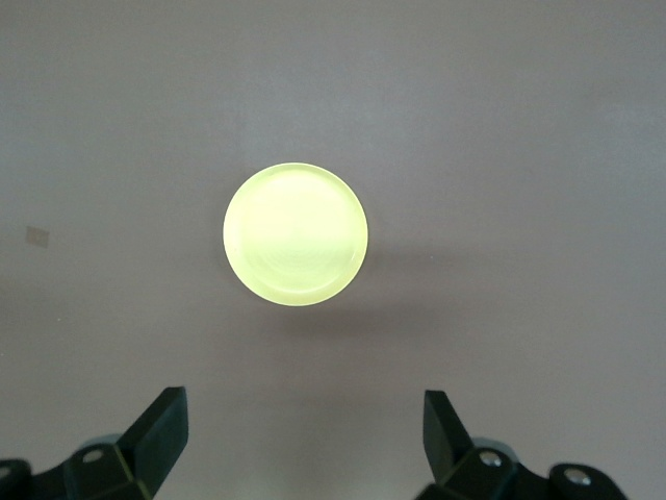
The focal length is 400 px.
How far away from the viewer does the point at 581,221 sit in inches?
20.99

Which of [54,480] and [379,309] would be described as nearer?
[54,480]

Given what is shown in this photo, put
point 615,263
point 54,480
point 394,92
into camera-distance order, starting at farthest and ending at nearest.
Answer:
point 615,263 > point 394,92 > point 54,480

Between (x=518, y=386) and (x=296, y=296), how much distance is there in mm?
341

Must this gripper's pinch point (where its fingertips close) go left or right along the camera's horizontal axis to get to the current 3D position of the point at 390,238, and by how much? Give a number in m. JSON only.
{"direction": "right", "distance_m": 0.084}

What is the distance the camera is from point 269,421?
0.577 meters

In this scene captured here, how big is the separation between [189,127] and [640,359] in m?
0.694

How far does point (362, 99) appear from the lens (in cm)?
50.6

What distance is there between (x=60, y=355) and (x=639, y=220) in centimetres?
81.3

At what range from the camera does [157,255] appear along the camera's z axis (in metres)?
0.537

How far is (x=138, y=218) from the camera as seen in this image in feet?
1.733

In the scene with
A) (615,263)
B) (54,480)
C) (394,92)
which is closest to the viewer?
(54,480)

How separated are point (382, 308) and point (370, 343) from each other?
0.052 m

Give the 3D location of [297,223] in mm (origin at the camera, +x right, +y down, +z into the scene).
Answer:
(-51, -37, 530)

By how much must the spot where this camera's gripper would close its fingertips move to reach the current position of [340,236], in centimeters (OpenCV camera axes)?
(1.8, -7.9, 36.8)

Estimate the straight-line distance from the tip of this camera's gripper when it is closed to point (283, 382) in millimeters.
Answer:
427

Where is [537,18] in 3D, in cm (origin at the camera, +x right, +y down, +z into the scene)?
(24.8, -28.7, 49.1)

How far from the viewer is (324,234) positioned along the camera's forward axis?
0.532 meters

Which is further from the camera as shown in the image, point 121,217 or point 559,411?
point 559,411

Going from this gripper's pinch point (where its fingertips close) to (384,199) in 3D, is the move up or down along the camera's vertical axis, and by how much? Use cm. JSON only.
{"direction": "up", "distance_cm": 12.8}

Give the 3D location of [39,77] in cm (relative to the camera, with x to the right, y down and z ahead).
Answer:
(-37.0, -21.7, 49.8)

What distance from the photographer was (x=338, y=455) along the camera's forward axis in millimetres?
586

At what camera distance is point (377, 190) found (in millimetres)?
526

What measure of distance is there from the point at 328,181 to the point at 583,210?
1.118 feet

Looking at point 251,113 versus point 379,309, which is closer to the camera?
point 251,113

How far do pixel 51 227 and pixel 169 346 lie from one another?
220 millimetres

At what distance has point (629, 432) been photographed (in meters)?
0.582
